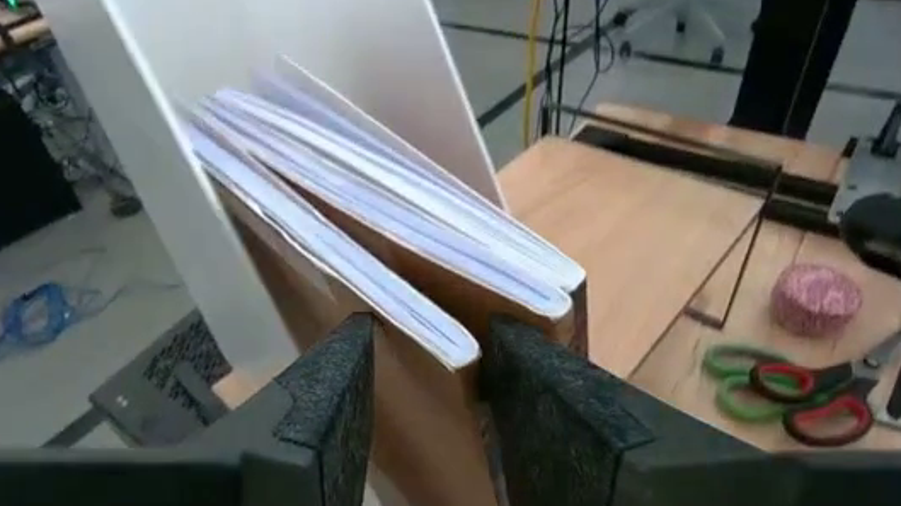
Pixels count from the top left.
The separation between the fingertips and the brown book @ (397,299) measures 11 millimetres.
